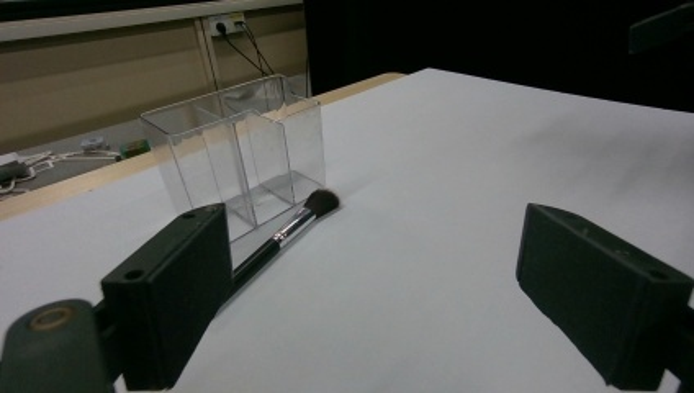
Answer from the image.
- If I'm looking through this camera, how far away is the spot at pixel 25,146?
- 130.2 centimetres
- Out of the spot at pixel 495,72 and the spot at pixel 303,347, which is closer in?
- The spot at pixel 303,347
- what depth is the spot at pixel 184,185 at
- 24.1 centimetres
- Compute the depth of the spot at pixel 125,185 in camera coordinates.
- 36.8 centimetres
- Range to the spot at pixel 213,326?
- 21.6 centimetres
